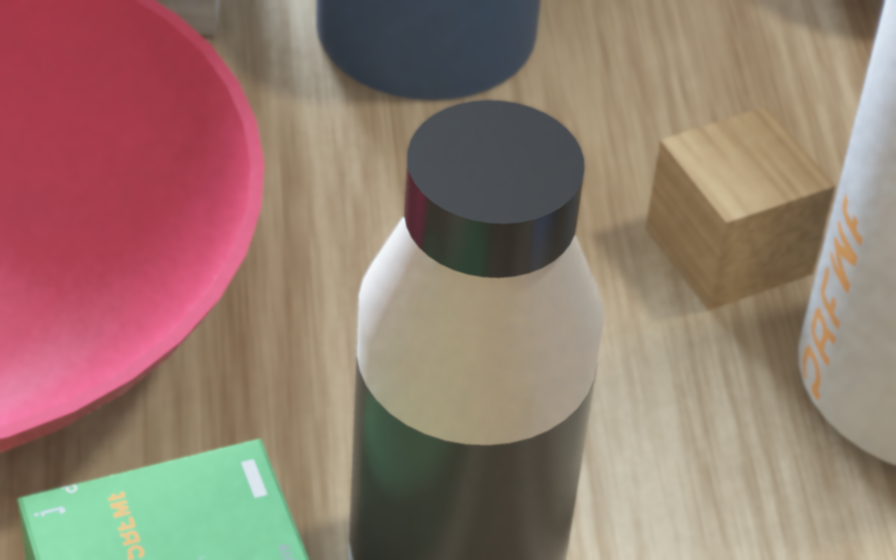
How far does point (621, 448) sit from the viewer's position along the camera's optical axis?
1.622 ft

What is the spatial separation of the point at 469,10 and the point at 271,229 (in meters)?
0.072

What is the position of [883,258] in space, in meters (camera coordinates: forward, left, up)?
(0.455, -0.087, 0.004)

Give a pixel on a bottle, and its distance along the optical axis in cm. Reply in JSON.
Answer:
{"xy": [477, 346], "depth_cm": 38.8}

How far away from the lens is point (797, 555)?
477 mm

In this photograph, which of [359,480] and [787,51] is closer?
[359,480]

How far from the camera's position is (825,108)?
1.884ft

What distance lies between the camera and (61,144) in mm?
538

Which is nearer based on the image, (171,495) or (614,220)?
(171,495)

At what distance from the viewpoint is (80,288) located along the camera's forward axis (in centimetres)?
51.2

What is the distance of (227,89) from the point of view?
0.513 m

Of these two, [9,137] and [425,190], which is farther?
[9,137]

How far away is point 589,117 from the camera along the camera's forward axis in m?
0.567

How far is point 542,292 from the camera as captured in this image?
0.387 m

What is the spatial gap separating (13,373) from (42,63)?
87 millimetres

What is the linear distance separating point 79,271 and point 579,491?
0.411 feet

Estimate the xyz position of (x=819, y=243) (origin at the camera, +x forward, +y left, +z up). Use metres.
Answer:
(0.526, -0.086, 0.009)

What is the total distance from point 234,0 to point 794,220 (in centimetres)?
16.5
